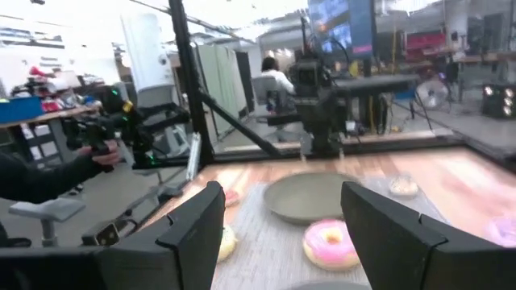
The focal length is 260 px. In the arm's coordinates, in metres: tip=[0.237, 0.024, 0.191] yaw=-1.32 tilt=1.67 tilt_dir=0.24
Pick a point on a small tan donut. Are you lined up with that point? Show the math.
Small tan donut: at (228, 244)
Going straight down, the gripper lands: below the picture
Offset right in the picture ≈ -0.073 m
Offset up in the picture ≈ 0.239 m
Picture right, in the arm's axes = (cos(yaw), sin(yaw)) = (cos(-1.32), sin(-1.32)) = (0.248, -0.969)
Picture up, in the arm's axes = (-sin(yaw), cos(yaw)) = (0.969, 0.248)
Move = offset right × picture right + offset up × picture up = -0.073 × (0.248, -0.969) + 0.239 × (0.969, 0.248) = (0.213, 0.130) m
Goal = tip + move = (0.237, 0.024) + (0.213, 0.130) = (0.450, 0.154) m
Distance to move = √(0.213² + 0.130²) = 0.250 m
Lined up (within 0.02 m)? 0.250 ≥ 0.02, so no
